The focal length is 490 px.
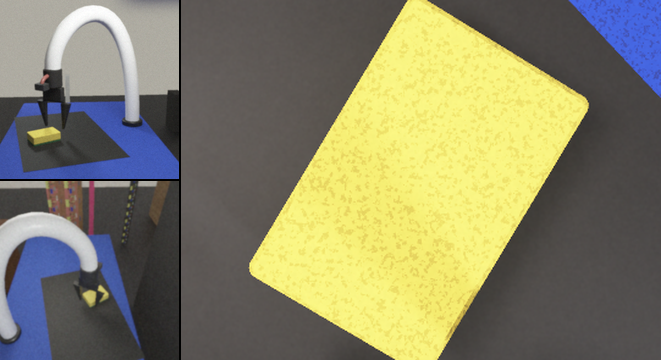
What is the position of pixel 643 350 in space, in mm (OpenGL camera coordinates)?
(89, -69, -199)

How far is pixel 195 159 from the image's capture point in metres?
0.191

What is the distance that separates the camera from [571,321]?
0.198 m

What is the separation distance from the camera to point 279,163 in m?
0.192

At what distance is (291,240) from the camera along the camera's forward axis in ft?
0.523

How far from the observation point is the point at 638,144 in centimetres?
19.6

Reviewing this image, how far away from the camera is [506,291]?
197 millimetres

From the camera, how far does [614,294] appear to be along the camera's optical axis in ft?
0.650

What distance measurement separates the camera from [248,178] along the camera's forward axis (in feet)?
0.629

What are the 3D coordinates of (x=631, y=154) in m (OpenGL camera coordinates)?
(0.084, 0.010, -0.196)

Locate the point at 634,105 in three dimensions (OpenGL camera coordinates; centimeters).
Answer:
(8.5, 3.0, -19.6)

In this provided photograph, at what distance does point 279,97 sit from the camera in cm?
19.1
